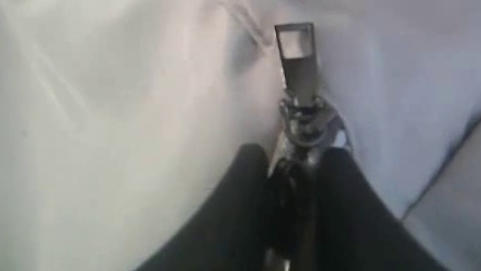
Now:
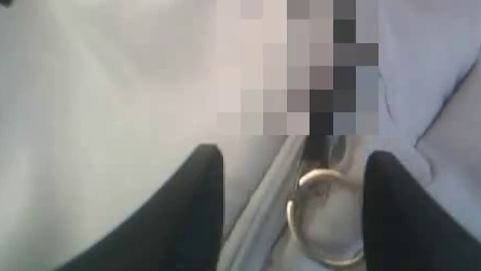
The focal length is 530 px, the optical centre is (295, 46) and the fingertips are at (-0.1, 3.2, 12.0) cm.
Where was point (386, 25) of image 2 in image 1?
[374, 54]
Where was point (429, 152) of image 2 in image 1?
[422, 227]
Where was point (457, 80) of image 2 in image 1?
[471, 120]
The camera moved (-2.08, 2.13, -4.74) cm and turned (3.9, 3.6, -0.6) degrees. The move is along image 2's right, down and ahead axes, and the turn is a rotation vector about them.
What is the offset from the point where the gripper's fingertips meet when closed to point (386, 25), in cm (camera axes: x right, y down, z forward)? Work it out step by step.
In image 1: (374, 54)
Lens distortion: small
Corrected for the turn = (374, 54) rotated by (-3.9, -3.6, 0.6) degrees = (340, 91)
Disparity in y = 91 - 25 = 66 px
Pixels from centre = 91 - 46 = 45 px
Depth = (focal length * move down - pixels from centre * move ahead) / disparity = (530 * 2.13 - 45 * (-4.74)) / 66 = (1128.9 - (-213.3)) / 66 = 1342.2 / 66 = 20.3 cm
Right of the camera = (x - centre x) * depth / focal length = (386 - 295) * 20.3 / 530 = 3.5 cm
Down from the camera = (y - centre y) * depth / focal length = (25 - 46) * 20.3 / 530 = -0.8 cm
Offset = (right, down, depth) - fingertips = (3.5, -0.8, 20.3) - (-0.1, 3.2, 12.0) = (3.6, -4.0, 8.3) cm
Would the fingertips close on that exact spot? no
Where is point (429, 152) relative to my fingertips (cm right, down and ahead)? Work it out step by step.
In image 1: (422, 227)
Lens distortion: small
Corrected for the turn = (422, 227) rotated by (-3.9, -3.6, 0.6) degrees = (388, 267)
Disparity in y = 267 - 152 = 115 px
Pixels from centre = 267 - 46 = 221 px
Depth = (focal length * move down - pixels from centre * move ahead) / disparity = (530 * 2.13 - 221 * (-4.74)) / 115 = (1128.9 - (-1047.54)) / 115 = 2176.44 / 115 = 18.9 cm
Right of the camera = (x - centre x) * depth / focal length = (429 - 295) * 18.9 / 530 = 4.8 cm
Down from the camera = (y - centre y) * depth / focal length = (152 - 46) * 18.9 / 530 = 3.8 cm
Offset = (right, down, depth) - fingertips = (4.8, 3.8, 18.9) - (-0.1, 3.2, 12.0) = (4.9, 0.6, 6.9) cm
Would the fingertips close on that exact spot? no
